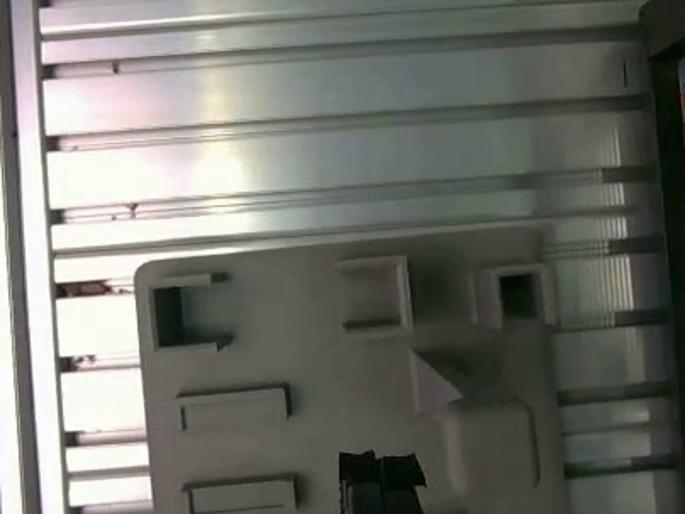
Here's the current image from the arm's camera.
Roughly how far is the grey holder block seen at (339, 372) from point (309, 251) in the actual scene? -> 0.065 m
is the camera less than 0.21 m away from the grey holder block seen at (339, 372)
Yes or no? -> No
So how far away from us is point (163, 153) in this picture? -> 0.360 m
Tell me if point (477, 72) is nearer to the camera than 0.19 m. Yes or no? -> No
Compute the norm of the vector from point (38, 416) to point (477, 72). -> 0.301 m
